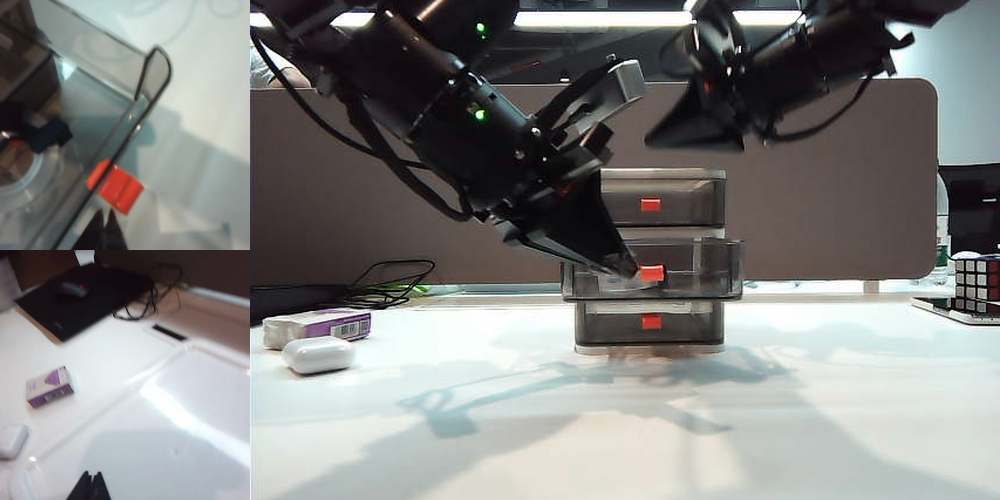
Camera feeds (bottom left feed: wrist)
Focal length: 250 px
**How far is the white earbud case @ (9,441) laterally from where the fingertips are? Roughly is fine. Say it as you would aloud.**
one hundred fifty-one millimetres to the left

**How far is the purple-and-white box @ (50,388) laterally from where the fingertips are? Roughly is fine. Say it as you would aloud.**
one hundred ten millimetres to the left

**What is the depth gap between the gripper fingertips and the white earbud case @ (9,441), along the approach direction only? Roughly is fine. Say it as you would aloud.**
two hundred seven millimetres

